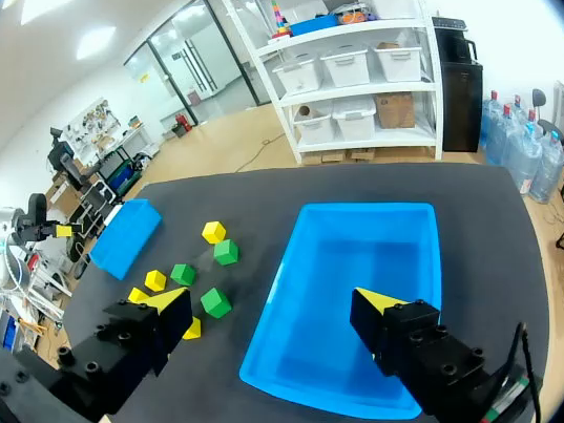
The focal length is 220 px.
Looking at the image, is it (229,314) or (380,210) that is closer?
(380,210)

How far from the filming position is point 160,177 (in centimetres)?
297.1

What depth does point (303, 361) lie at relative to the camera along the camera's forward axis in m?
0.220

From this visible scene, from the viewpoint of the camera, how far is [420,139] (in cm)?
124.5

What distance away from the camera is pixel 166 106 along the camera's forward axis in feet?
13.471

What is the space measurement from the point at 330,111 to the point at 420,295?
1.478 metres

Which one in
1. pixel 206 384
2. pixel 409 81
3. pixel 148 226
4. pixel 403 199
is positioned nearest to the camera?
pixel 206 384

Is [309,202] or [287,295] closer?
[287,295]

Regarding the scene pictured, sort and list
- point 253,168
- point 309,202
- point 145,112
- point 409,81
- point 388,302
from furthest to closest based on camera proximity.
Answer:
1. point 145,112
2. point 253,168
3. point 409,81
4. point 309,202
5. point 388,302

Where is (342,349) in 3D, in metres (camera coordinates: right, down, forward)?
(0.071, 0.159, 0.215)

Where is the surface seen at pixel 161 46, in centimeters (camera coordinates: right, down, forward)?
(-232.4, -321.8, 293.0)

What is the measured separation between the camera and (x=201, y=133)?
141.17 inches

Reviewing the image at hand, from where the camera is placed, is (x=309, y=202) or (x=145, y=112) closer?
(x=309, y=202)

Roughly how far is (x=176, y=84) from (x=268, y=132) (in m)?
2.775

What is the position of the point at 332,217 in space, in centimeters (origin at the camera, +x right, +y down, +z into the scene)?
(6.5, 0.8, 28.3)

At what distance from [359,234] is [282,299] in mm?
136

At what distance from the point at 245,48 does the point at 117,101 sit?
3.399m

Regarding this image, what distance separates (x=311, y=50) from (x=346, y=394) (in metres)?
1.967

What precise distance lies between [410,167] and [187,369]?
1.703 ft

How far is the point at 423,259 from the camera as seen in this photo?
0.751 feet

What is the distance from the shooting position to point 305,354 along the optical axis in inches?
8.91

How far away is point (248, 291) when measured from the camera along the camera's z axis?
32.2 centimetres

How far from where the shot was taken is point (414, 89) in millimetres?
1004
